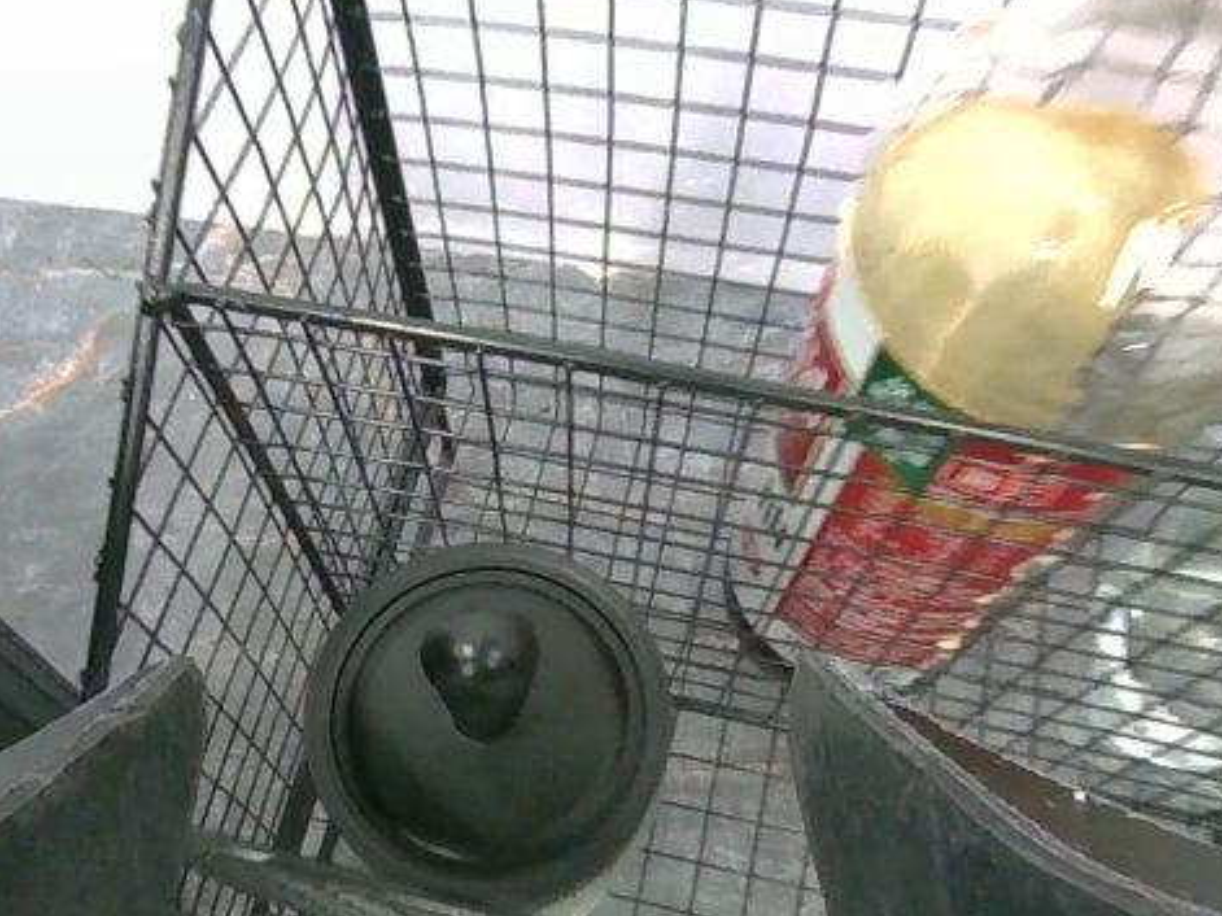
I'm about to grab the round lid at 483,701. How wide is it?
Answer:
About 6 cm.
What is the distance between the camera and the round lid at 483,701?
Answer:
Approximately 16 cm.
